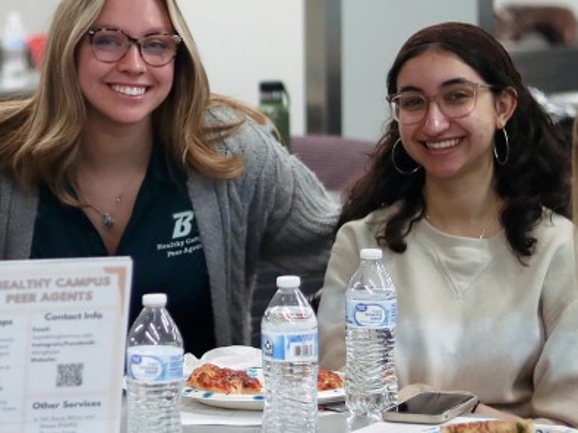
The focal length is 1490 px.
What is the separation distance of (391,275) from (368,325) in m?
0.39

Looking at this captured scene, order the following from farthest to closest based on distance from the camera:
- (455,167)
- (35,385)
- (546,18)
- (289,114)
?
1. (546,18)
2. (289,114)
3. (455,167)
4. (35,385)

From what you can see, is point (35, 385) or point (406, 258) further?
point (406, 258)

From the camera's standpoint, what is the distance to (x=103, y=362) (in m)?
1.85

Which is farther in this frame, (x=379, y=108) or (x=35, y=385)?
(x=379, y=108)

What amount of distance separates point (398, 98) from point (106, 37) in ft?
1.97

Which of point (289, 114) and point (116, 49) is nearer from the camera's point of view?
point (116, 49)

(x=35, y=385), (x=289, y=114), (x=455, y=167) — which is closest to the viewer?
(x=35, y=385)

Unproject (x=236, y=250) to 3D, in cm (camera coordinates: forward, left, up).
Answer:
(308, 11, -7)

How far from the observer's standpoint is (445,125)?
2.64 m

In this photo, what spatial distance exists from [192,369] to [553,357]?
0.61 metres

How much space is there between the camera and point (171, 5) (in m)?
2.93

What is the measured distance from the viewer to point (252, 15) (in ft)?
16.0

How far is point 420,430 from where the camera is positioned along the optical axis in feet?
7.03

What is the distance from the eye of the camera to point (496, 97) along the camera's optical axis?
2.71 m

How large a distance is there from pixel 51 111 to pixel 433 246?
80cm

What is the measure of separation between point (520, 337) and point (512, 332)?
0.01m

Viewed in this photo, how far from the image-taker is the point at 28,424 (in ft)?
6.01

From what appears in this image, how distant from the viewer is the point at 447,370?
8.57 ft

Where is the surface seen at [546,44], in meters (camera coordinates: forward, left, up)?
(7.56, -1.29, 0.86)

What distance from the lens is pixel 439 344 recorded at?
2.62 meters

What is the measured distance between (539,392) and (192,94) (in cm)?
92

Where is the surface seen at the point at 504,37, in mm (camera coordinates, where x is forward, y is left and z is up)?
(7819, -1112, 928)
